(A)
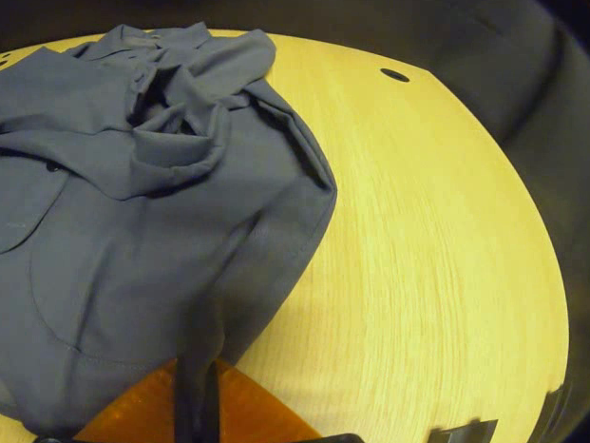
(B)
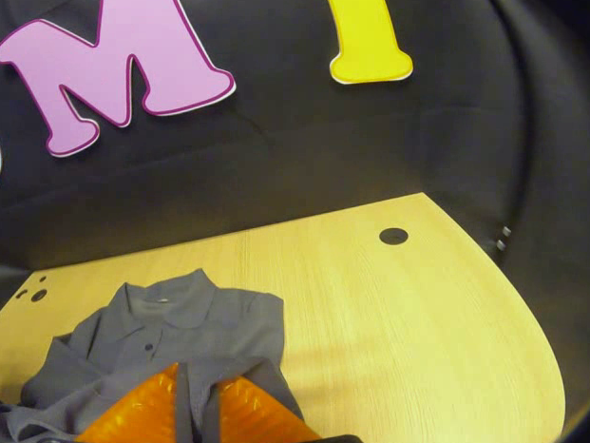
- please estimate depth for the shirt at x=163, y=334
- It's 41.7 cm away.
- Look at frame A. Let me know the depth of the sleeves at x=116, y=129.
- 22.7 cm or so.
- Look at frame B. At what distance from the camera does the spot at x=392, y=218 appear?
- About 65.3 cm from the camera.
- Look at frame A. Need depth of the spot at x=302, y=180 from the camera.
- Around 24.5 cm.
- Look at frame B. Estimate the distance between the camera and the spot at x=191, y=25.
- The depth is 36.2 cm.
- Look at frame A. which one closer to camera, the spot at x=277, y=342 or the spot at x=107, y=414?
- The spot at x=107, y=414, I think.
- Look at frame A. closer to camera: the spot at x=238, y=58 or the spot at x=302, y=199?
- The spot at x=302, y=199.
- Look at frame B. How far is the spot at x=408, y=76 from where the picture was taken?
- 50.0 cm or so.
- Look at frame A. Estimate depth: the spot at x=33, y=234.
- 15.7 cm from the camera.
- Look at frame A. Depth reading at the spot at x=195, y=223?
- It's about 19.4 cm away.
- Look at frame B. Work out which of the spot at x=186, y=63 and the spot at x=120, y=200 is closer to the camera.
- The spot at x=186, y=63, it seems.
